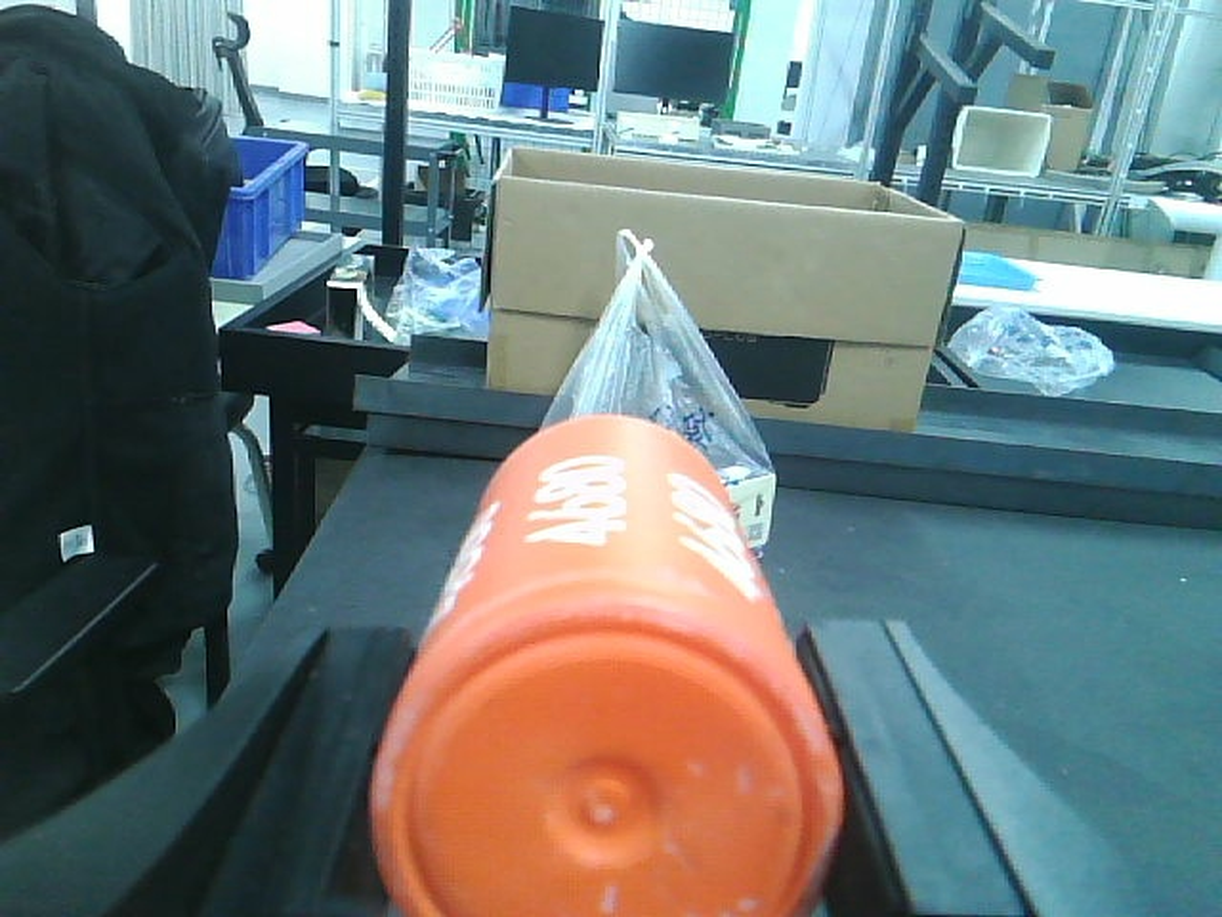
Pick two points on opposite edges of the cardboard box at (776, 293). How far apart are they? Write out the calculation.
True span: about 44.7 cm
Edges: (491, 264), (943, 311)
Span in the image = sqrt((943 - 491)^2 + (311 - 264)^2) = 454 px
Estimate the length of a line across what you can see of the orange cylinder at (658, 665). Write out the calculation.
True span: about 3.6 cm
Edges: (413, 665), (797, 665)
Span in the image = 797 - 413 = 384 px
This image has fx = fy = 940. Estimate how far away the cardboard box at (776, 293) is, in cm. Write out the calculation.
Depth = focal length * true span / span in the image = 940 * 44.7 / 454 = 92.6 cm
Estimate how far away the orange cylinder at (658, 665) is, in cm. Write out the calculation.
Depth = focal length * true span / span in the image = 940 * 3.6 / 384 = 8.8 cm
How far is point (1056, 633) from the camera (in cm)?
78.3
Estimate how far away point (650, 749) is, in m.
0.081
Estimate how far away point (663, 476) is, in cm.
12.1
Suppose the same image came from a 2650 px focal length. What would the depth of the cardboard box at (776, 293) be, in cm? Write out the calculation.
Depth = focal length * true span / span in the image = 2650 * 44.7 / 454 = 260.9 cm
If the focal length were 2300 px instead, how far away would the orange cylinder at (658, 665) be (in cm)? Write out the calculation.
Depth = focal length * true span / span in the image = 2300 * 3.6 / 384 = 21.6 cm
